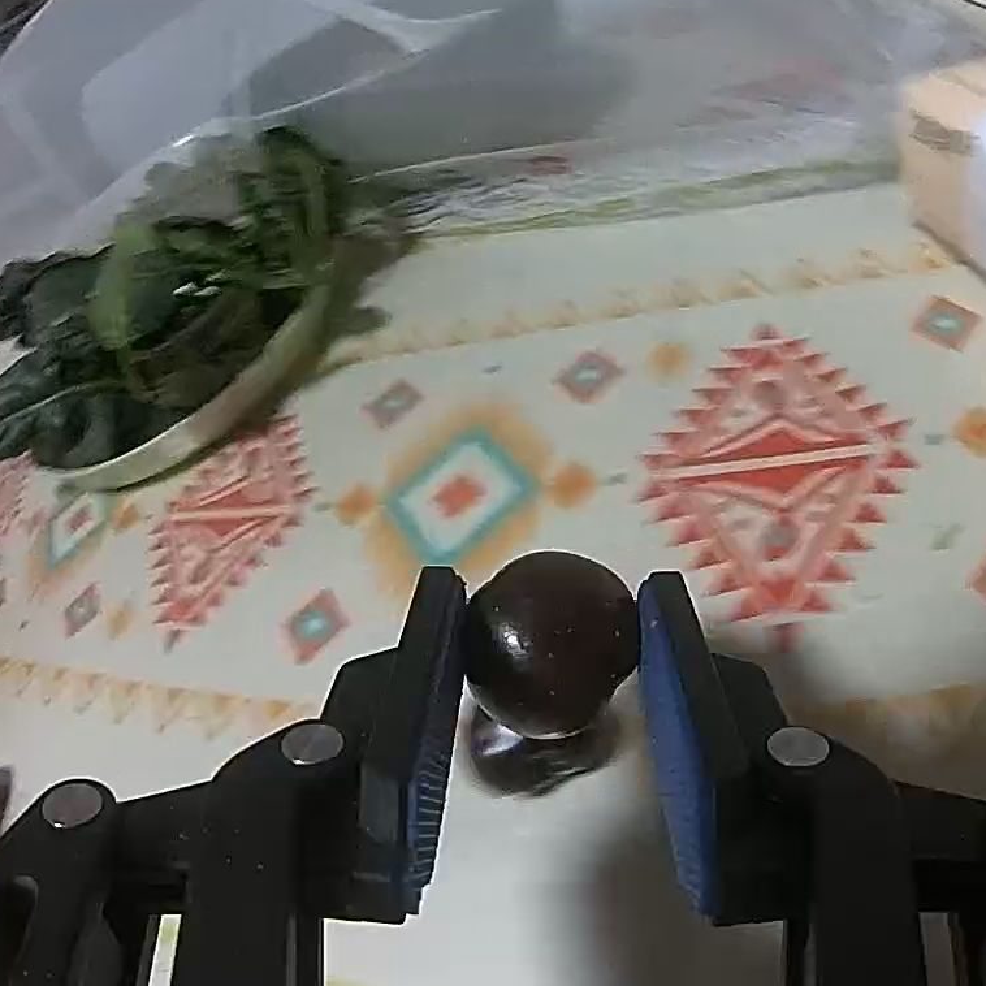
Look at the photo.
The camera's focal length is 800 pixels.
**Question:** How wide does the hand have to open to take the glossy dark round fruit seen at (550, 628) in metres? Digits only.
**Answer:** 0.026

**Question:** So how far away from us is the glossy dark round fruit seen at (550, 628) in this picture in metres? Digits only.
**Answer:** 0.116

